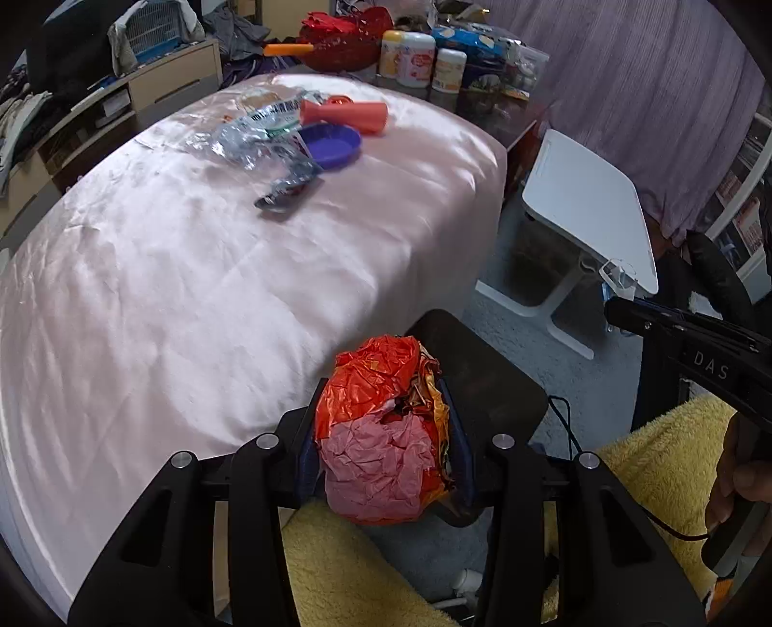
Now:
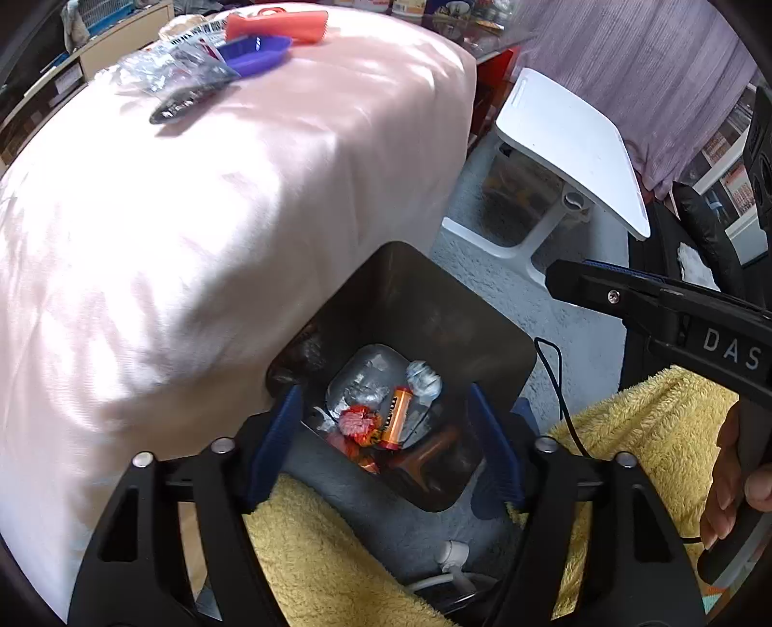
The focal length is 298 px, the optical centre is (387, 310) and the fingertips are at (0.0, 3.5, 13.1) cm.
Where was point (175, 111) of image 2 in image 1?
[274, 198]
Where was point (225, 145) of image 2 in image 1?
[329, 244]
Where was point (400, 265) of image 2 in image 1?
[439, 328]
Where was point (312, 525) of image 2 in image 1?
[349, 543]
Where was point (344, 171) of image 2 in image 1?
[412, 268]
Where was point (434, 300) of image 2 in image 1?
[464, 356]
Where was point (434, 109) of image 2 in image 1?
[474, 206]
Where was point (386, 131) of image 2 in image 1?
[441, 234]
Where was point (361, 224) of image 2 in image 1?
[417, 301]
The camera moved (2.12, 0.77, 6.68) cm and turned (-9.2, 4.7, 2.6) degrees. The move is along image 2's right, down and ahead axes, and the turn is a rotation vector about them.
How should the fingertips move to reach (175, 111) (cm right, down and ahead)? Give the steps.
Match in image 1: (274, 198)
Lens distortion: too large to triangulate
Depth ≈ 10.9 cm
Right of the camera ≈ -12.2 cm
Down from the camera ≈ -11.5 cm
From the fingertips = (right, down, depth) − fingertips = (-12.2, -11.5, 10.9) − (0.0, 3.5, 13.1) = (-12.2, -15.0, -2.2) cm
Between the fingers? no
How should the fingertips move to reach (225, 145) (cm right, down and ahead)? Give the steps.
Match in image 1: (329, 244)
Lens distortion: too large to triangulate
Depth ≈ 11.2 cm
Right of the camera ≈ -7.8 cm
Down from the camera ≈ -8.0 cm
From the fingertips = (right, down, depth) − fingertips = (-7.8, -8.0, 11.2) − (0.0, 3.5, 13.1) = (-7.8, -11.5, -1.9) cm
Between the fingers? no
